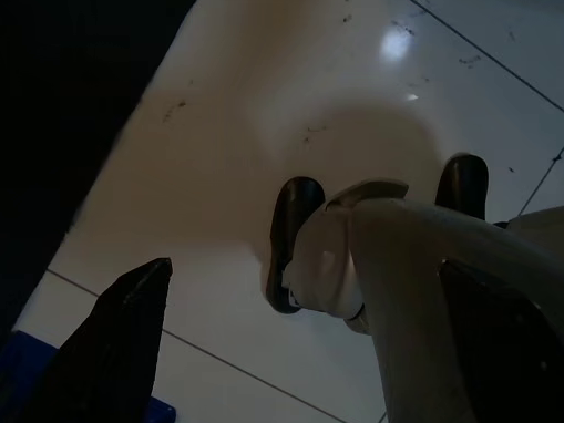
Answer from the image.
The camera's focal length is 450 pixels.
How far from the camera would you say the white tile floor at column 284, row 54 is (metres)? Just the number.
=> 0.572
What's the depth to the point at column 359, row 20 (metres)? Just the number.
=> 0.578
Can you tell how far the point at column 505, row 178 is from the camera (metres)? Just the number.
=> 0.635
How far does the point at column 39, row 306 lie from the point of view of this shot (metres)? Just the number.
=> 0.566
